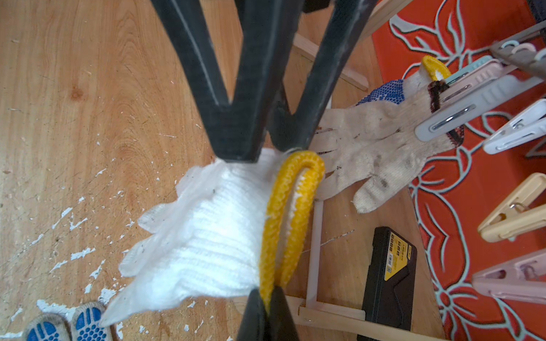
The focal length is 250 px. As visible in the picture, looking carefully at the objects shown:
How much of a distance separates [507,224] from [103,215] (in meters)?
0.363

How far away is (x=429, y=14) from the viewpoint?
0.535m

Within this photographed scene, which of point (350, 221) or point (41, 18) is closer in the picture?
point (41, 18)

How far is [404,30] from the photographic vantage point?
58.2cm

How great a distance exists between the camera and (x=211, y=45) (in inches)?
3.04

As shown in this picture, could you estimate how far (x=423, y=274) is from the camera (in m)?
0.502

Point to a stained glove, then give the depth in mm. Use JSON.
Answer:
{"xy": [378, 145], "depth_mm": 305}

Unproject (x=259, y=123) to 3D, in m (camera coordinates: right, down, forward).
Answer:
(-0.004, -0.013, 0.069)

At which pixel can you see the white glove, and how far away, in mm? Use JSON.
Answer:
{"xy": [212, 236], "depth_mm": 99}

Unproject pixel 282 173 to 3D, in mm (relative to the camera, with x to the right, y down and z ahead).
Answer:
(3, 1, 92)

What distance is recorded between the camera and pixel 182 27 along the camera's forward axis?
0.072 m

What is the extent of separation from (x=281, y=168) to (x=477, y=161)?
53.7cm

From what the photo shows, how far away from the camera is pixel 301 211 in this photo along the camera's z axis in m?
0.094

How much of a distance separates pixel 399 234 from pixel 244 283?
481 millimetres

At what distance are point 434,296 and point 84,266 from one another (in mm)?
589

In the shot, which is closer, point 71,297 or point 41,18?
point 71,297

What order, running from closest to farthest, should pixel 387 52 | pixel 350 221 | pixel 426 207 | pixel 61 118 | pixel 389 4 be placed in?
pixel 61 118
pixel 389 4
pixel 350 221
pixel 426 207
pixel 387 52

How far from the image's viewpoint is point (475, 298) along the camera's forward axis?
479 millimetres

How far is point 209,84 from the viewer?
74 mm
